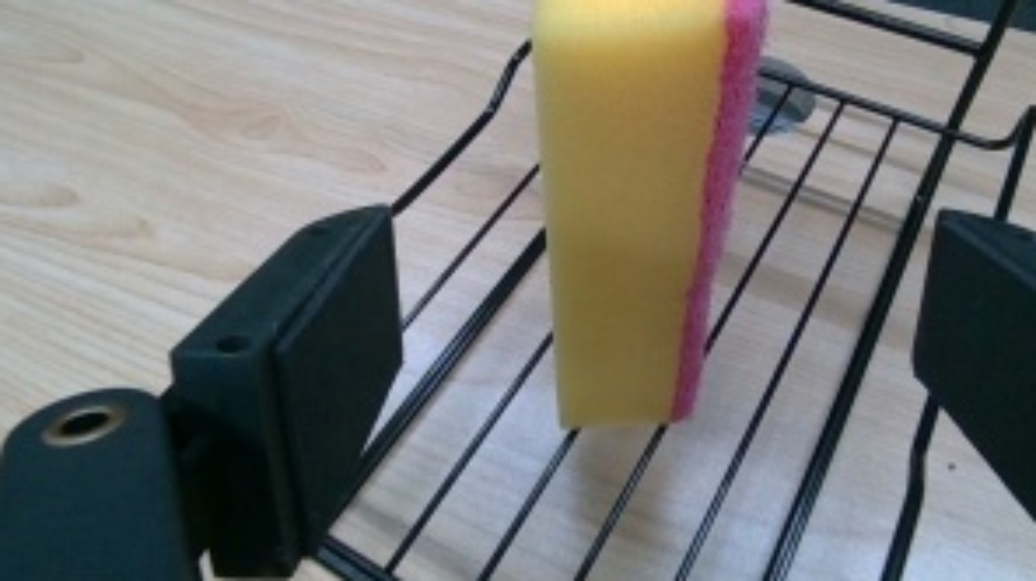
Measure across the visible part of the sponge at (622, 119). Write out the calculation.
Real size ≈ 2.8 cm
Opposite edges: (540, 119), (743, 119)
Size in the image = 743 - 540 = 203 px
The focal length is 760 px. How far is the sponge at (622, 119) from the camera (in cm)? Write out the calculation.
Distance = focal length × real size / size in the image = 760 × 2.8 / 203 = 10.5 cm
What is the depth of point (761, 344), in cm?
23.1
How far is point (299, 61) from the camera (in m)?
0.325
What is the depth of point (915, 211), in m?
0.252
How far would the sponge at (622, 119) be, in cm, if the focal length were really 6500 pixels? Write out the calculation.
Distance = focal length × real size / size in the image = 6500 × 2.8 / 203 = 89.7 cm
